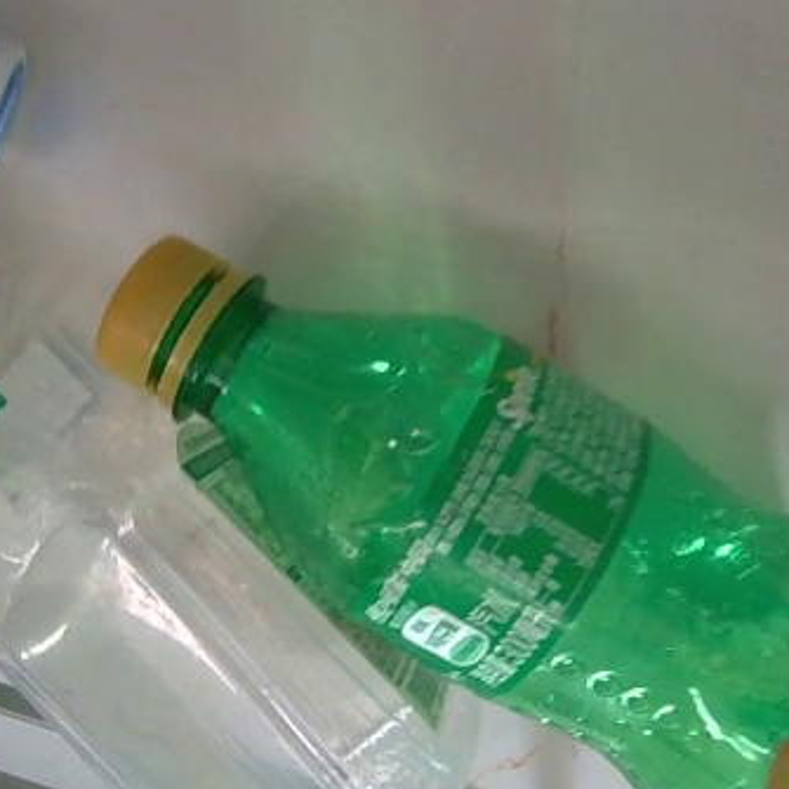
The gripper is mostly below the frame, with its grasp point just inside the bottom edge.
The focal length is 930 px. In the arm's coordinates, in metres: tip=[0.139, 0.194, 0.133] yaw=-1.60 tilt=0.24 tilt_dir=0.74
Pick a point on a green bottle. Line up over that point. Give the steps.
Green bottle: at (582, 526)
Where the gripper would land: (416, 557)
Error right in the image ≈ 0.026 m
Error up in the image ≈ 0.006 m
Image right, in the arm's axes = (cos(yaw), sin(yaw)) = (cos(-1.60), sin(-1.60)) = (-0.029, -1.000)
Image up, in the arm's axes = (-sin(yaw), cos(yaw)) = (1.000, -0.029)
Move = error right * image right + error up * image up = 0.026 * (-0.029, -1.000) + 0.006 * (1.000, -0.029) = (0.005, -0.026) m
Goal = tip + move = (0.139, 0.194) + (0.005, -0.026) = (0.144, 0.168) m
Distance to move = sqrt(0.005^2 + (-0.026)^2) = 0.026 m
Already lined up (within 0.02 m)? 0.026 >= 0.02, so no
